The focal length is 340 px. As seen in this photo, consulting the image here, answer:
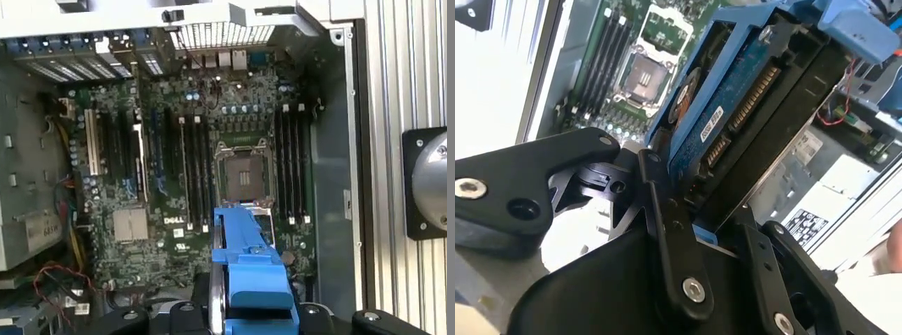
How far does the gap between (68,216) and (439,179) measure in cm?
47.2

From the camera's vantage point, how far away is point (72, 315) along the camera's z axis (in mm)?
399

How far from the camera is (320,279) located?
45.9 centimetres

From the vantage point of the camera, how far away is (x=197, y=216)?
45.0 centimetres

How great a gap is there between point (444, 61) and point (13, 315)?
62.1 centimetres

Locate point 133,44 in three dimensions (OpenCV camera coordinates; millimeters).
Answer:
(-86, -119, 327)

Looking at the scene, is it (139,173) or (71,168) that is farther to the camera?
(71,168)

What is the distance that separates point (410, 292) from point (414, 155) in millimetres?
203

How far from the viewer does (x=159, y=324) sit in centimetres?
10.8

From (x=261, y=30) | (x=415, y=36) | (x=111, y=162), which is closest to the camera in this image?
(x=261, y=30)

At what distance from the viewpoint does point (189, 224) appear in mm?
434

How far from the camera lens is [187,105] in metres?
0.449

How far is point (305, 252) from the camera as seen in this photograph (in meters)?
0.467

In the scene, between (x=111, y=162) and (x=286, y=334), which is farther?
(x=111, y=162)

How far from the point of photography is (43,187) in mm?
380

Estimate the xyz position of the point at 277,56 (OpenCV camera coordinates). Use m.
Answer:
(0.068, -0.140, 0.434)

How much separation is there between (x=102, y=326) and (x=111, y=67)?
1.137 ft

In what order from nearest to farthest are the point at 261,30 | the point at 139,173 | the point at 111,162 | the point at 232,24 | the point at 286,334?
the point at 286,334 < the point at 232,24 < the point at 261,30 < the point at 139,173 < the point at 111,162

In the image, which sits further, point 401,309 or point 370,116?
point 401,309

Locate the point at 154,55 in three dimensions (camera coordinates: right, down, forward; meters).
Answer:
(-0.073, -0.118, 0.358)

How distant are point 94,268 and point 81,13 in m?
0.320

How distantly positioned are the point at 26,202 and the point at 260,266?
0.320 meters

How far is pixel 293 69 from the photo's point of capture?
17.85 inches
